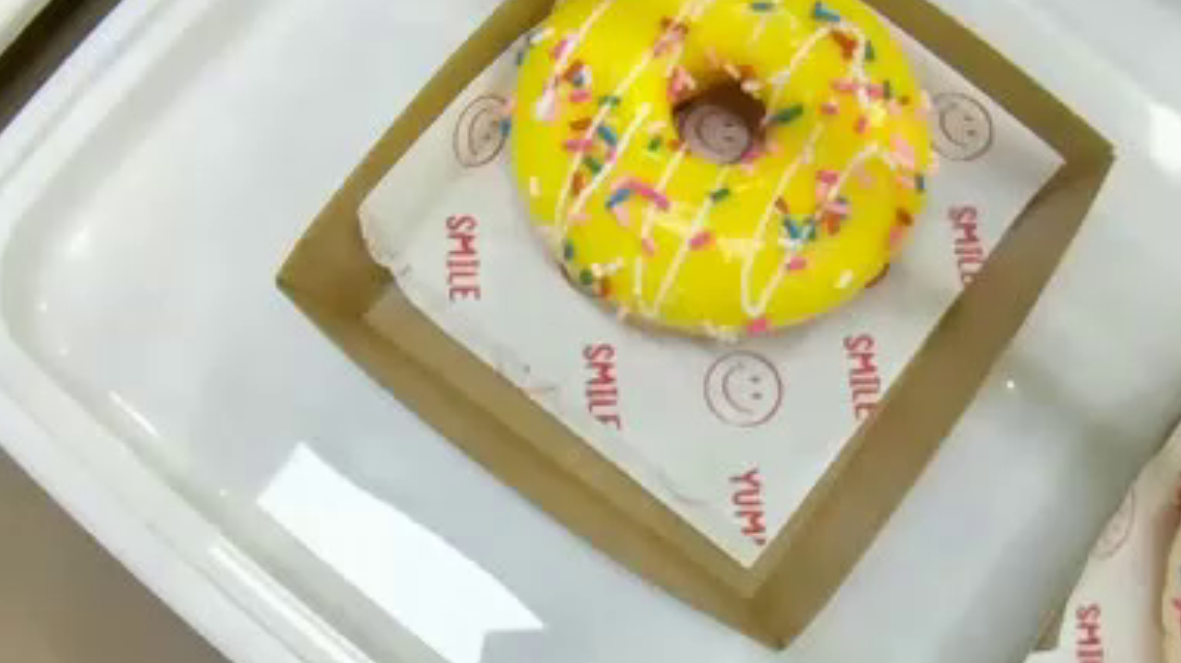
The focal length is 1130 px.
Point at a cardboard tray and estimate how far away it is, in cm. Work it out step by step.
Location: (351, 295)
Edge pixels: (457, 54), (957, 415)
Size in pixels = √((957 - 457)² + (415 - 54)²) = 617 px
Real size ≈ 13.5 cm
Distance from the camera = focal length · real size / size in pixels = 1130 · 13.5 / 617 = 24.7 cm
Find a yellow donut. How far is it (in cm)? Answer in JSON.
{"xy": [695, 243], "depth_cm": 22.5}
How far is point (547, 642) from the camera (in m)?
0.240
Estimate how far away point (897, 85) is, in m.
0.237
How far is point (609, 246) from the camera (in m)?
0.227
